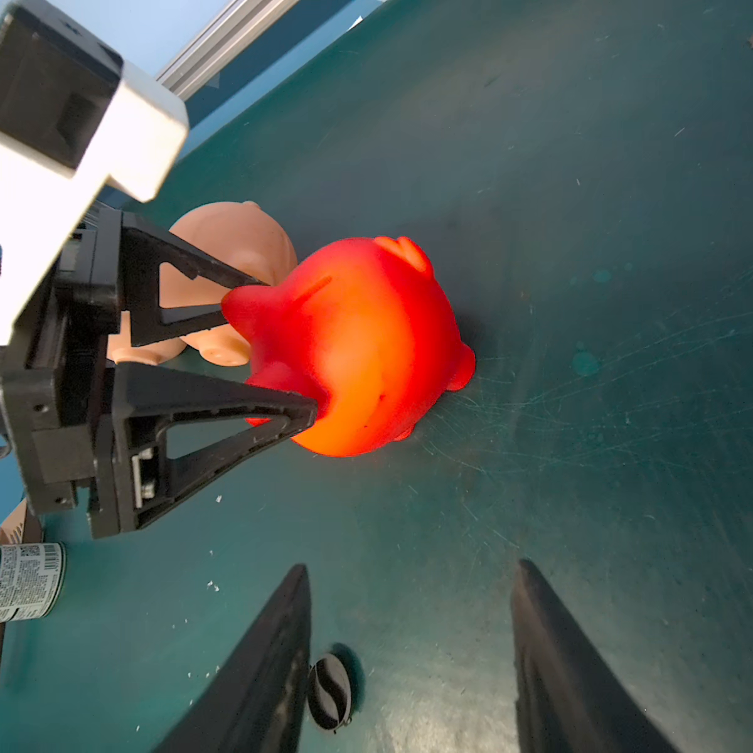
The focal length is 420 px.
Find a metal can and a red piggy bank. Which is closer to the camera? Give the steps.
Metal can: at (14, 584), depth: about 45.2 cm
Red piggy bank: at (352, 333), depth: about 19.7 cm
Depths: 19.7 < 45.2
Answer: red piggy bank
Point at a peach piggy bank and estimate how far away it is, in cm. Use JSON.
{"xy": [231, 231], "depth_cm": 31.1}
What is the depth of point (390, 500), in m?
0.264
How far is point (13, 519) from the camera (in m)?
0.582
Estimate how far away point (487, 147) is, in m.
0.303
